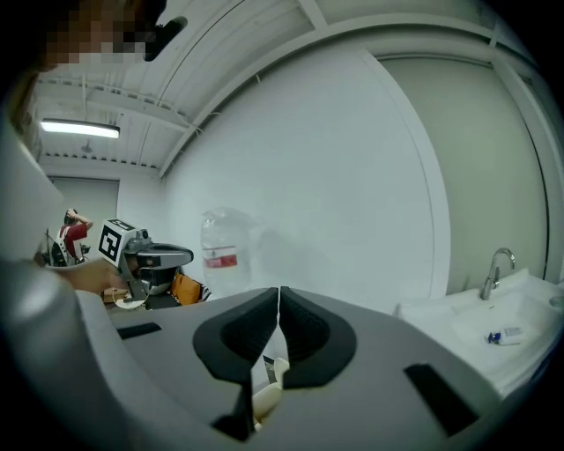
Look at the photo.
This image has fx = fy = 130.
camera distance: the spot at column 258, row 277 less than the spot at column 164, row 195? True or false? True.
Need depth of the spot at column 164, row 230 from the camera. Approximately 2423mm.
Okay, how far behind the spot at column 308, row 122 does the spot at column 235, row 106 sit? Approximately 439mm.
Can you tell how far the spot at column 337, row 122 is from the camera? Approximately 631mm.
